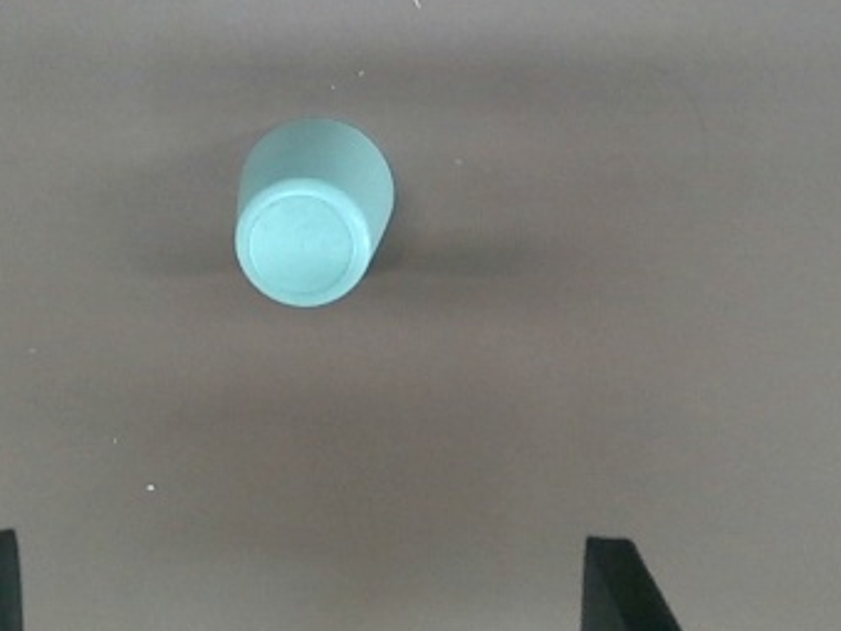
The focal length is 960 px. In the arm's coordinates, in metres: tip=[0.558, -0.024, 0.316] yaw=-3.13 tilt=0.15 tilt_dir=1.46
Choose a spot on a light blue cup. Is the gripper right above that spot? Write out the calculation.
Light blue cup: at (315, 196)
Spot straight below the gripper: (353, 203)
Offset right in the image: about -0.015 m
Offset up in the image: about 0.004 m
Image right, in the arm's axes = (cos(yaw), sin(yaw)) = (cos(-3.13), sin(-3.13)) = (-1.000, -0.012)
Image up, in the arm's axes = (-sin(yaw), cos(yaw)) = (0.012, -1.000)
Move = offset right * image right + offset up * image up = -0.015 * (-1.000, -0.012) + 0.004 * (0.012, -1.000) = (0.015, -0.004) m
Target = tip + move = (0.558, -0.024) + (0.015, -0.004) = (0.573, -0.028) m
Length of the move = sqrt(0.015^2 + (-0.004)^2) = 0.016 m
Lined up (within 0.02 m)? 0.016 < 0.02, so yes
